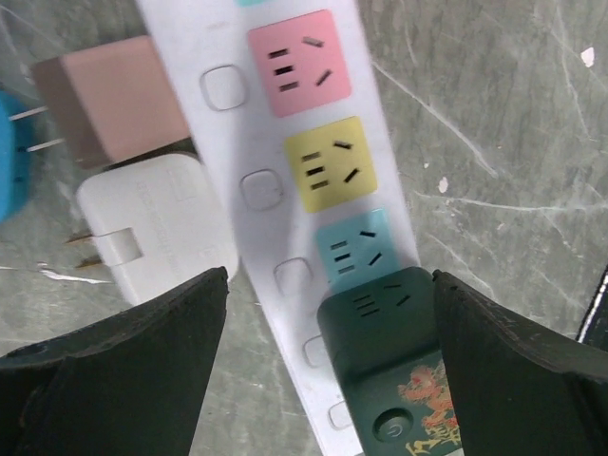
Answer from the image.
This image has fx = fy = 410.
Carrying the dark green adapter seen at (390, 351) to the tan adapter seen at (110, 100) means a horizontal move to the left in the frame.
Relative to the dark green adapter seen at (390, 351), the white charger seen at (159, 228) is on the left in the image.
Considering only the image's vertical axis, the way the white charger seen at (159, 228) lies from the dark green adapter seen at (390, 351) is up.
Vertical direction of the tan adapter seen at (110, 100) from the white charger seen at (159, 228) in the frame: up
